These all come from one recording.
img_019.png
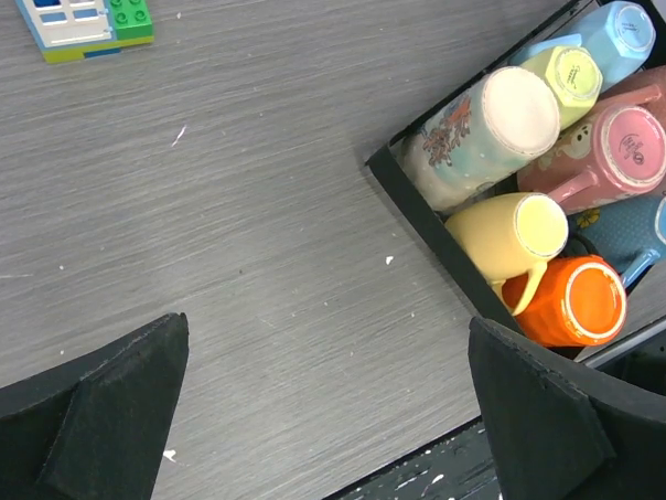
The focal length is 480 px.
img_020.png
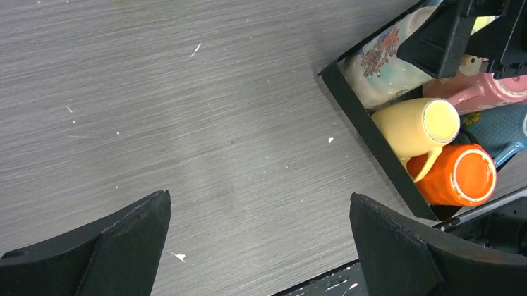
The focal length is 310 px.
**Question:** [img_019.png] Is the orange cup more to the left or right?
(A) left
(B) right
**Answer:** B

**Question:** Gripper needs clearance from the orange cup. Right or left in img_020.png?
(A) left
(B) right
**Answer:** A

